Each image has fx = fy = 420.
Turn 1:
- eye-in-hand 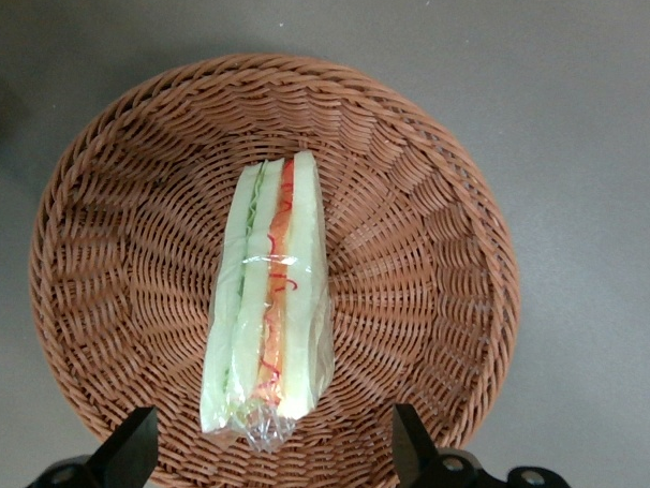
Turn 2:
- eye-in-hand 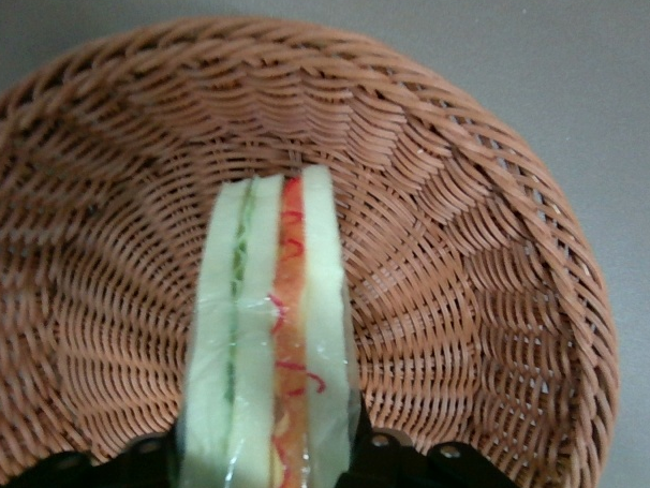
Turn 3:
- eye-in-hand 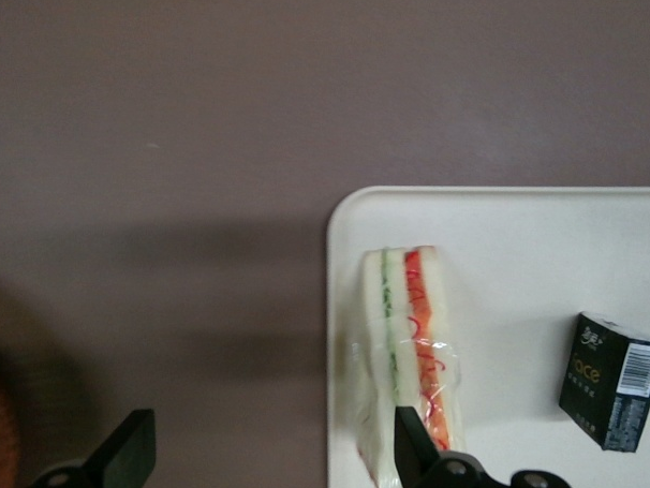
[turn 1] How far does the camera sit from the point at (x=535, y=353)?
295 mm

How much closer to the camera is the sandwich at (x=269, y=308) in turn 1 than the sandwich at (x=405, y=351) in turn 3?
55 mm

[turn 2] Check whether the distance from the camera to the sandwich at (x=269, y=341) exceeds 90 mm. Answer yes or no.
Yes

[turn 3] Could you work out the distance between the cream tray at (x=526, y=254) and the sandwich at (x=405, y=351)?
119 mm

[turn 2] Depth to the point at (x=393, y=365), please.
202 mm

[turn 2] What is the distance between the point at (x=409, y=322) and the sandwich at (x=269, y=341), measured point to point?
91 mm

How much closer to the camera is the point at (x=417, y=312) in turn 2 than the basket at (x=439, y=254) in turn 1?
74 mm

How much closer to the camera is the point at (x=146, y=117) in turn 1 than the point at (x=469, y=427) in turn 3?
75 mm

